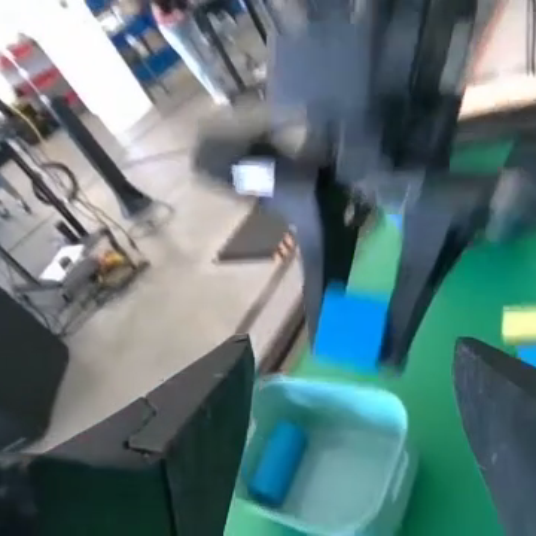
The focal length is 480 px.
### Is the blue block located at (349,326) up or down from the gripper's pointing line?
Down.

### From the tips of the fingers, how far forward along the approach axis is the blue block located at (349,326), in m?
Roughly 0.093 metres.

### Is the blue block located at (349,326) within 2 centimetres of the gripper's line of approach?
no

